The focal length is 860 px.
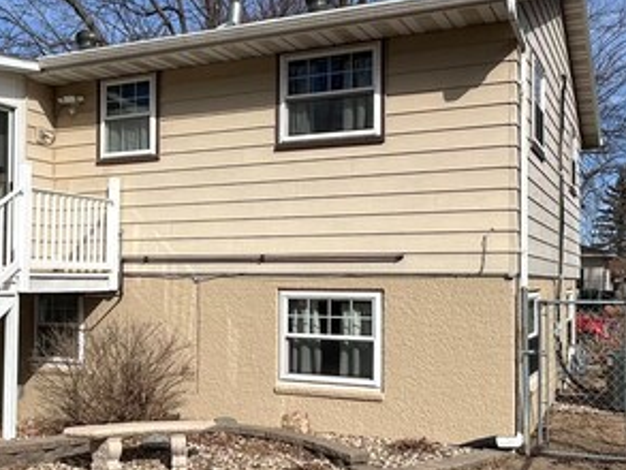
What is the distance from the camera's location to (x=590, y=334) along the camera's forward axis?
59.0 ft

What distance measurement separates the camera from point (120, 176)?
10.2 meters

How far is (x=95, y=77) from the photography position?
10260mm

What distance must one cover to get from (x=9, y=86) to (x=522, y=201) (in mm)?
5906

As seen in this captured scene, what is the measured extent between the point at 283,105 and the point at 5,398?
4.25 meters

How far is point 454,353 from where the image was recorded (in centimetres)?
850

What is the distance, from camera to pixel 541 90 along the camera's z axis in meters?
10.5

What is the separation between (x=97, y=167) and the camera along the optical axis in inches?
407

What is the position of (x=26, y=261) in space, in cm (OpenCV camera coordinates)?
(-288, 27, 839)

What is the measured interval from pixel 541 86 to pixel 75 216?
217 inches

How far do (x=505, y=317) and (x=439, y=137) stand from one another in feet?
5.99

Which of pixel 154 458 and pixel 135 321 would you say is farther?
pixel 135 321

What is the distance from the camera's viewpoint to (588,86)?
49.1 feet

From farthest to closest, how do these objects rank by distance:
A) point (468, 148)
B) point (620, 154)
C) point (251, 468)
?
point (620, 154), point (468, 148), point (251, 468)

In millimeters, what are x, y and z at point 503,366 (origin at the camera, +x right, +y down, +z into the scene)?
(1722, 1220, 8316)

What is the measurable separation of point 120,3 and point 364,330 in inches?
634

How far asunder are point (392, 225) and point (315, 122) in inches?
54.8

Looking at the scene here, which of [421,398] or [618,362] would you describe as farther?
[618,362]

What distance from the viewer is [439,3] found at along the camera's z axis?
811 cm

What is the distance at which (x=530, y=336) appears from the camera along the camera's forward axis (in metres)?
9.01

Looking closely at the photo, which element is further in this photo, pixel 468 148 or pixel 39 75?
pixel 39 75

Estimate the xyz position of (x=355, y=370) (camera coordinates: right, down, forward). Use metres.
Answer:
(0.42, 1.39, 8.94)

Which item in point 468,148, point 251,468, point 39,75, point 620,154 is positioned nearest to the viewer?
point 251,468
